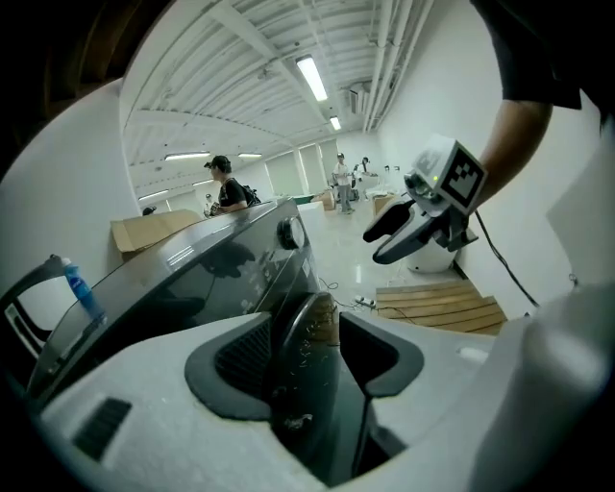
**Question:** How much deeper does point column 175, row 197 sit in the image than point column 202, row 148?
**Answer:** Approximately 1.15 metres

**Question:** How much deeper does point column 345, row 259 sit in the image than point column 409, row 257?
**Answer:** Approximately 0.62 metres

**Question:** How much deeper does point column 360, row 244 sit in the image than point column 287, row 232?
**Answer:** Approximately 2.09 metres

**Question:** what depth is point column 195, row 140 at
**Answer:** Approximately 2.36 metres

